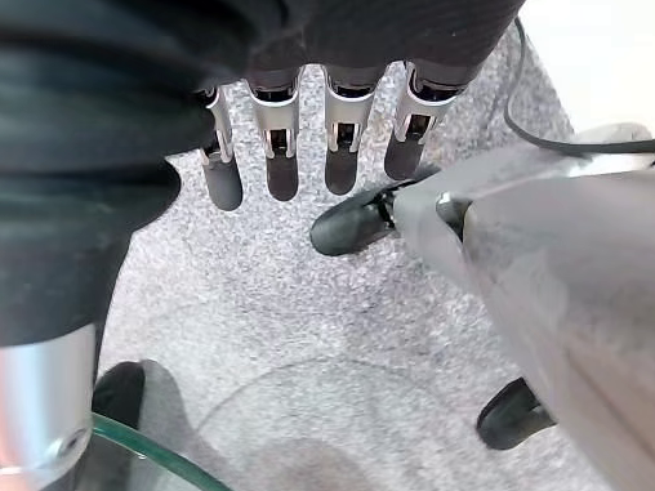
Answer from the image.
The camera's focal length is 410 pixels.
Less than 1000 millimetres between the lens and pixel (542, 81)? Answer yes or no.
yes
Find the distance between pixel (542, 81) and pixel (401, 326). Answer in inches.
~14.6 inches
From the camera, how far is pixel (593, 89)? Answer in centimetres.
The camera is 58.1 centimetres from pixel (593, 89).
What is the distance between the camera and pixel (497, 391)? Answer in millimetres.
601 millimetres or so.
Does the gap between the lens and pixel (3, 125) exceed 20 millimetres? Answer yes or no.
yes
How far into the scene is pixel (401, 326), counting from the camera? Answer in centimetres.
Depth: 59.9 centimetres.
